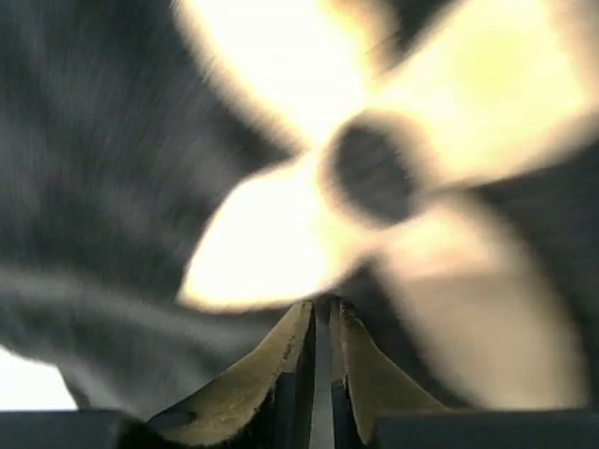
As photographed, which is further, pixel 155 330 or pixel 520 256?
pixel 155 330

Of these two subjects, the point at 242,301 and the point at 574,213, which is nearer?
the point at 574,213

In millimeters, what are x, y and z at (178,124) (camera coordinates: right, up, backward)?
(-31, 26, -150)

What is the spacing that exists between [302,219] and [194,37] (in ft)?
0.166

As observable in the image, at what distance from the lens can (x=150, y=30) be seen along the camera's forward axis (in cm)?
14.2

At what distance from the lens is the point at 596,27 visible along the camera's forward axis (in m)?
0.100

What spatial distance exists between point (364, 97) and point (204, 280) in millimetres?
77

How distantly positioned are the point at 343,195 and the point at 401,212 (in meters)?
0.015

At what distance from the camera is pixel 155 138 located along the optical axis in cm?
15.5

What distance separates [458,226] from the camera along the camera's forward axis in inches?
4.82

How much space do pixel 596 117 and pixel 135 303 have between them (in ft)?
0.480

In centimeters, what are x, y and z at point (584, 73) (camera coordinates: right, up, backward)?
(5.4, 2.9, -10.3)

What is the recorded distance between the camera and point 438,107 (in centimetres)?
11.5

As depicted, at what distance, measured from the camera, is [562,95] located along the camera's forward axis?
0.105 metres

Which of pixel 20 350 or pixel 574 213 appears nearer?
pixel 574 213

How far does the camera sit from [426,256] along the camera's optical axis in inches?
5.05

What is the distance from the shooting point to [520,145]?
11.2cm
